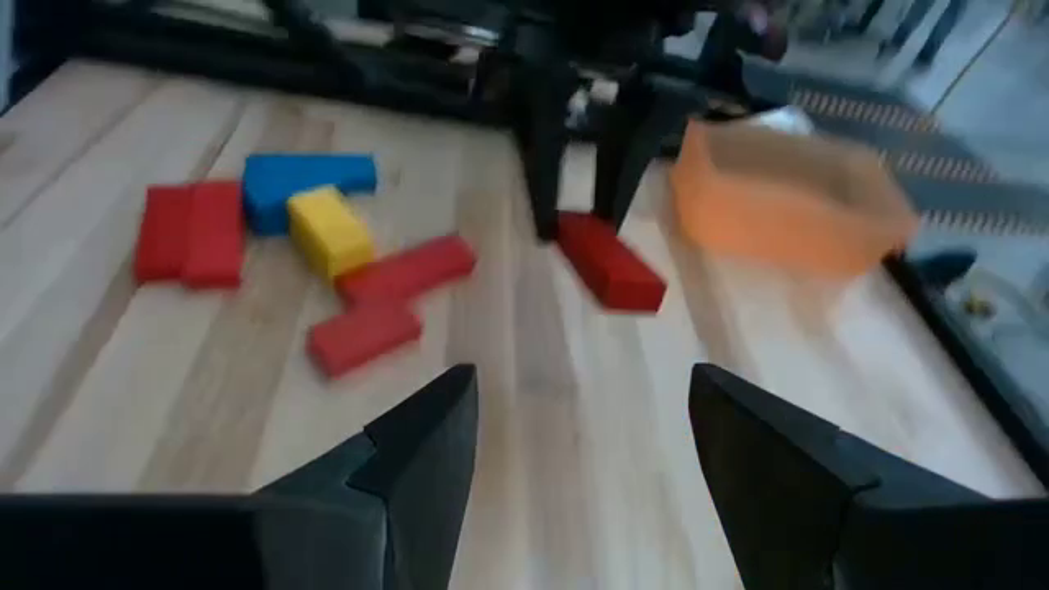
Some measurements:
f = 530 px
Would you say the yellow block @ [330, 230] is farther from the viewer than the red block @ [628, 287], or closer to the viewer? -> farther
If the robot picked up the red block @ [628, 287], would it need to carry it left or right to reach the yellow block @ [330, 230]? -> left
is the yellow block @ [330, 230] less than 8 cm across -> yes
